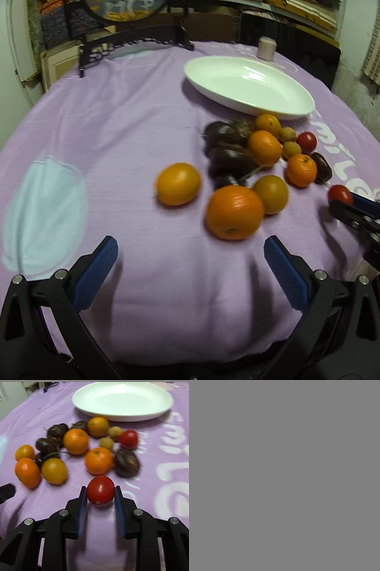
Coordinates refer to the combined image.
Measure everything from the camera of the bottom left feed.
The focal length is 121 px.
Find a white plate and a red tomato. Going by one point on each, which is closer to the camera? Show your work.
White plate: pixel (166, 395), depth ≈ 25.6 cm
Red tomato: pixel (100, 490), depth ≈ 11.0 cm
Comparison: 11.0 < 25.6
Closer to the camera: red tomato
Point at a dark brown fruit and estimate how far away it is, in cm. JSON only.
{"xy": [126, 462], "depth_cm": 14.7}
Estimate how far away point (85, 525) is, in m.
0.122
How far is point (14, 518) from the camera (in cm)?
12.4
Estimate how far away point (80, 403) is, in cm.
27.8
